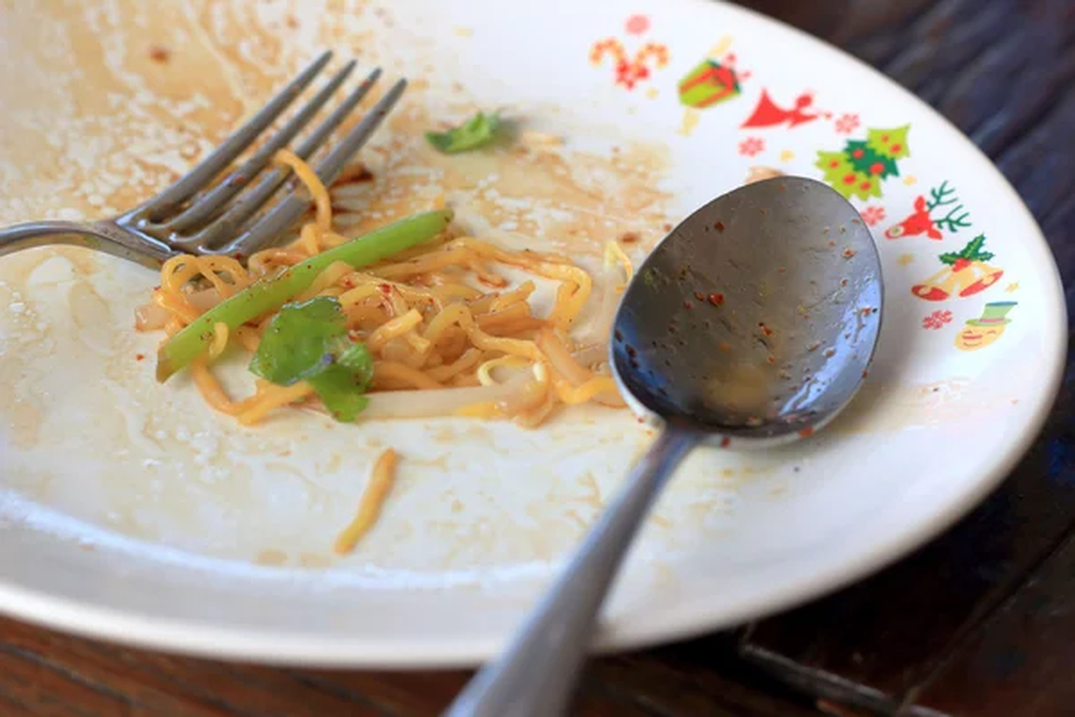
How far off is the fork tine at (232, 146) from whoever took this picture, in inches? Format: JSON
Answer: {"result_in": 12.8}
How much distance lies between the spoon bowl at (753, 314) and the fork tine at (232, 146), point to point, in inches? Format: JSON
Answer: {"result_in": 4.7}
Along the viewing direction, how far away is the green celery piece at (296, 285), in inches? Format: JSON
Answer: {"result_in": 11.3}
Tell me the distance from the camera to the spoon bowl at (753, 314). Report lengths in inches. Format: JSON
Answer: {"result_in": 10.5}
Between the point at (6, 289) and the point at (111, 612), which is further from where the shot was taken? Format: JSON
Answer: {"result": "point at (6, 289)"}
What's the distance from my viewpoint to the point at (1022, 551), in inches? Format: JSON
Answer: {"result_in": 9.9}
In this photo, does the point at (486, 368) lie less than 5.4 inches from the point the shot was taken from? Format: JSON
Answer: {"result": false}
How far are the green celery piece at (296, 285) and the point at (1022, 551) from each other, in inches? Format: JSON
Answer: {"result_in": 5.2}
